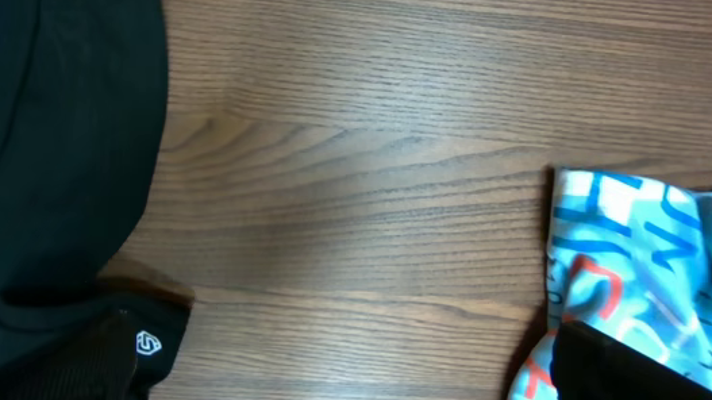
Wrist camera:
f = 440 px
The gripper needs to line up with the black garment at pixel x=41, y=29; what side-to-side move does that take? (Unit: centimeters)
It's 19.8 centimeters left.
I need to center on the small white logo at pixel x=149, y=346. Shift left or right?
I'd say left.
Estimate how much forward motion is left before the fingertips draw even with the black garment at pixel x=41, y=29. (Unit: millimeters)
224 millimeters along the approach axis.
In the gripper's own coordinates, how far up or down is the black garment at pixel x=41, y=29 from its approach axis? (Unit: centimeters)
In the gripper frame, the vertical correction needed to align with the black garment at pixel x=41, y=29 is 3.7 centimeters up.
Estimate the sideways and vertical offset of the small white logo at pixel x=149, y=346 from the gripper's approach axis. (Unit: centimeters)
To line the gripper up with the small white logo at pixel x=149, y=346 in its own frame, it should move 14.0 centimeters left and 16.9 centimeters down.
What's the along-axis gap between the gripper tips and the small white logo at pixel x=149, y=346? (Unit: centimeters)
The small white logo at pixel x=149, y=346 is 15.4 centimeters ahead.
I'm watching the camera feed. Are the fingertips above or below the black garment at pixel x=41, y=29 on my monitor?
The fingertips appear below the black garment at pixel x=41, y=29 in the 2D image.
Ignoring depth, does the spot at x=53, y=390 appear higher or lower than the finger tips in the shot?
In the shot, the spot at x=53, y=390 appears lower than the finger tips.
